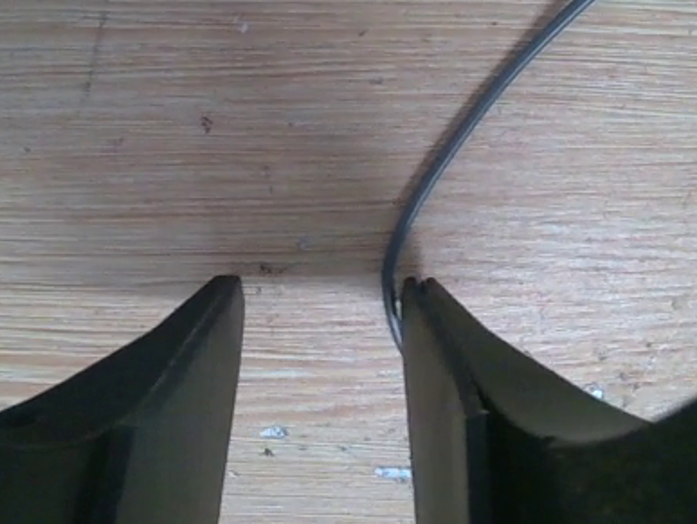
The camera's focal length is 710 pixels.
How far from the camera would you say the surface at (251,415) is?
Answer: 17.0 centimeters
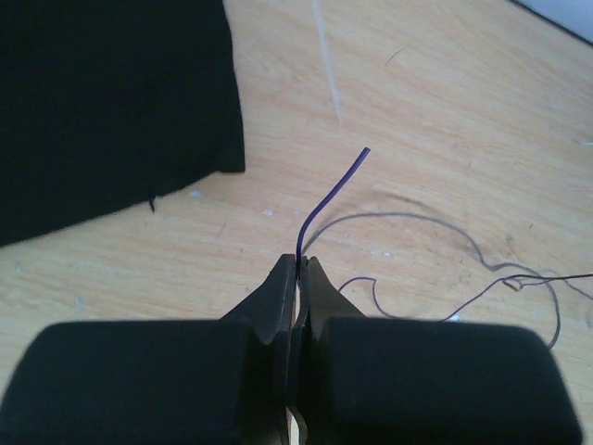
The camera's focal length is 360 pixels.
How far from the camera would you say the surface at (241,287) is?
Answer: 31.4 centimeters
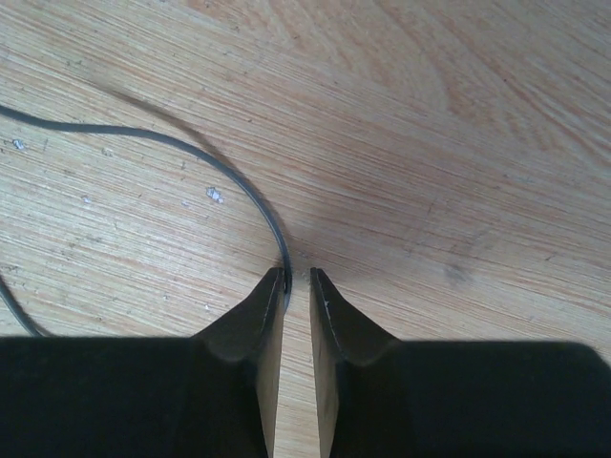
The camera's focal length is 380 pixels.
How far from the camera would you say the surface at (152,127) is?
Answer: 12.7 centimeters
